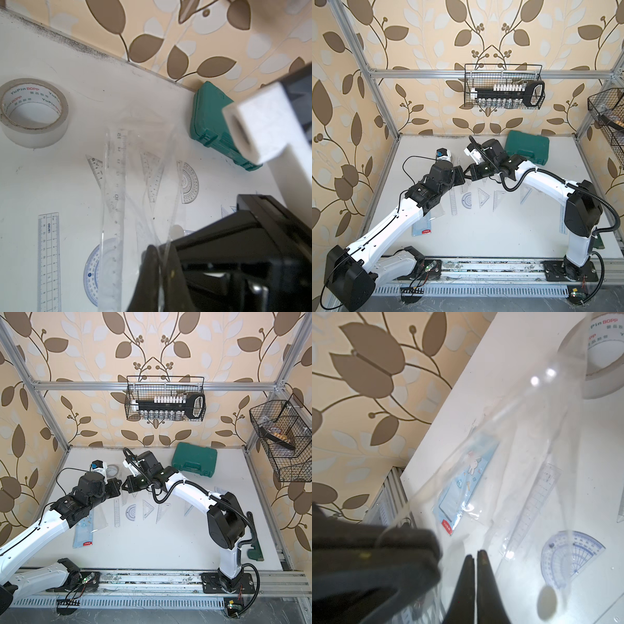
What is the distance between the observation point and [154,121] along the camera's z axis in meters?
0.443

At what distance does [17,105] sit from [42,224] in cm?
19.3

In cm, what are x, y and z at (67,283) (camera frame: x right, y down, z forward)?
(-12.5, 17.0, 25.1)

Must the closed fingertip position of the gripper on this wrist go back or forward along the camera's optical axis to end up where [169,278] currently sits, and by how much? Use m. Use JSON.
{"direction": "back", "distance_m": 0.025}

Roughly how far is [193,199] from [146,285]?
354mm

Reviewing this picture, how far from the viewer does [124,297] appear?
0.272 meters

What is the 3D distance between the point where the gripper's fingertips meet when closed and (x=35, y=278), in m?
0.242

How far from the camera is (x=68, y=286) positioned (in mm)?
250

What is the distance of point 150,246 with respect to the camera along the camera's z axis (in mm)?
93

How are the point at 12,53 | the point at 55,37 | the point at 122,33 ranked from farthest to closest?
the point at 122,33 → the point at 55,37 → the point at 12,53

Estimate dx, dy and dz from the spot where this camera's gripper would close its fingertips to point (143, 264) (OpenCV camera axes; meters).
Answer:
(-0.009, -0.004, -0.016)

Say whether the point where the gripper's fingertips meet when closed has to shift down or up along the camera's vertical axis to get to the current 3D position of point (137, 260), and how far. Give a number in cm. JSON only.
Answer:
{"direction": "down", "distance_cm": 11.5}

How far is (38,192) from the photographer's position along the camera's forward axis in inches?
10.89

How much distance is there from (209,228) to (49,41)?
1.583 ft

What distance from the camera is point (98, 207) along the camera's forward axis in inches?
12.10

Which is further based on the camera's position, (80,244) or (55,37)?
(55,37)

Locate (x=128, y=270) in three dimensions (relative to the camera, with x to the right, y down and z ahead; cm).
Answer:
(-4.5, 17.8, 29.0)

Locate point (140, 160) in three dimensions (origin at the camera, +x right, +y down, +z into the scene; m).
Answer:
(-0.033, 0.009, 0.382)

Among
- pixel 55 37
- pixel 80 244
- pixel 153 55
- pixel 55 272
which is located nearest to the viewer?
pixel 55 272

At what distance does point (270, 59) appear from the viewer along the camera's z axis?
518 mm

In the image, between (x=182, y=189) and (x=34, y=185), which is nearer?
(x=34, y=185)

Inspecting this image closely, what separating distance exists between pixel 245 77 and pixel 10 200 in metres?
0.674

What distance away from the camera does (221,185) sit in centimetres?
46.3

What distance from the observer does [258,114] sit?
0.073 meters

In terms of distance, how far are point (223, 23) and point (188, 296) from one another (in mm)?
538

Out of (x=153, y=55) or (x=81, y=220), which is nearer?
(x=81, y=220)

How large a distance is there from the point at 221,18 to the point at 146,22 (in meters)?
0.184
